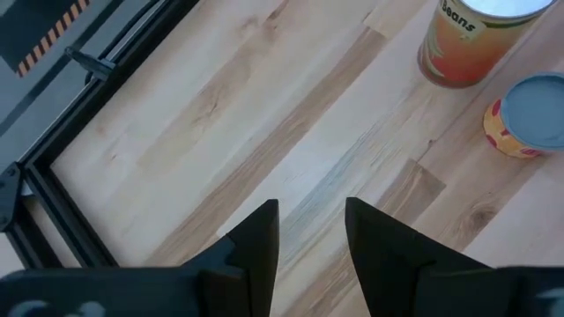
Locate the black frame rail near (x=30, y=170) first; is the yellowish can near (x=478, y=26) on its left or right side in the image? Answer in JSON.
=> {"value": "right"}
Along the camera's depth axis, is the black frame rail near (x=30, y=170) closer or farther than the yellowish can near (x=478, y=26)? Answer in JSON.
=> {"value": "farther"}
